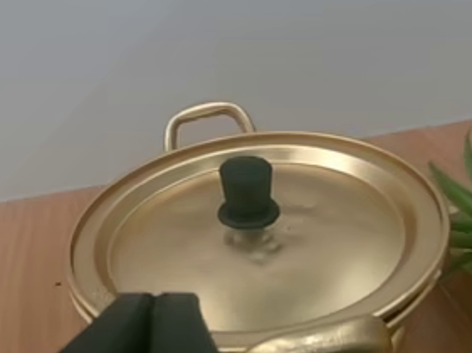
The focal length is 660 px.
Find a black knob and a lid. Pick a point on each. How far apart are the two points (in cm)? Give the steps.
Black knob: at (251, 209), depth: about 28.5 cm
Lid: at (291, 229), depth: about 28.4 cm
Gap in the image plane: about 1.9 cm
Depth gap = 28.5 - 28.4 = 0.1 cm
Total distance = sqrt(gap in the image plane^2 + depth gap^2) = sqrt(1.9^2 + 0.1^2) = 1.9 cm
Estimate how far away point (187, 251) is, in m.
0.283
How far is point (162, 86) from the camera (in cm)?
47.3
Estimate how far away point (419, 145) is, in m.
0.500
